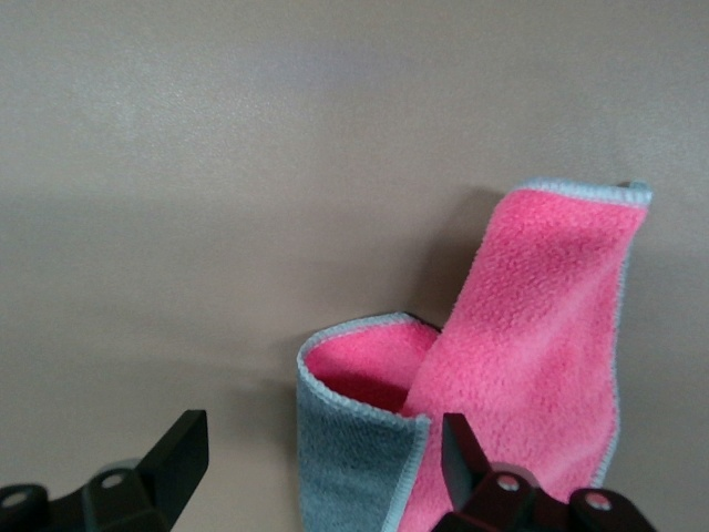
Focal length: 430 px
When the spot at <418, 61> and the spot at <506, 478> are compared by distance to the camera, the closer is the spot at <506, 478>.
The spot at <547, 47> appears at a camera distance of 16.4 centimeters.
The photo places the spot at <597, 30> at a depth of 16.2 centimeters.
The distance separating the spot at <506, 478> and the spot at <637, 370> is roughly 11.7 centimeters.
